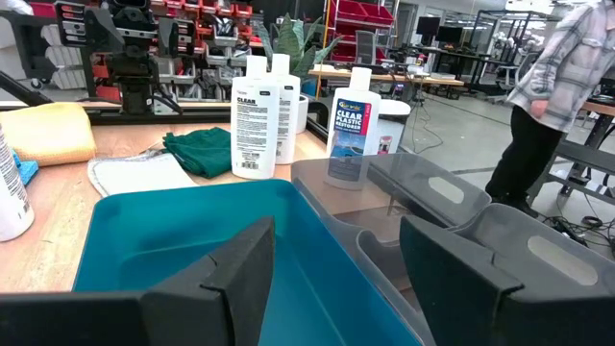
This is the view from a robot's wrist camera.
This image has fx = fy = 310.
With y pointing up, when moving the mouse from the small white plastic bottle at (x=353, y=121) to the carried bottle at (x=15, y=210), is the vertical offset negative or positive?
negative
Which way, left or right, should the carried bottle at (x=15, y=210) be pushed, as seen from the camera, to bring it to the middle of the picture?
right
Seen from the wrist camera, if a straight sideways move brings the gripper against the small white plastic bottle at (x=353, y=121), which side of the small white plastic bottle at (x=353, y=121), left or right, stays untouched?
right
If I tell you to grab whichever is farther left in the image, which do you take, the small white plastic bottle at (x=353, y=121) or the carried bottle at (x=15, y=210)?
the carried bottle
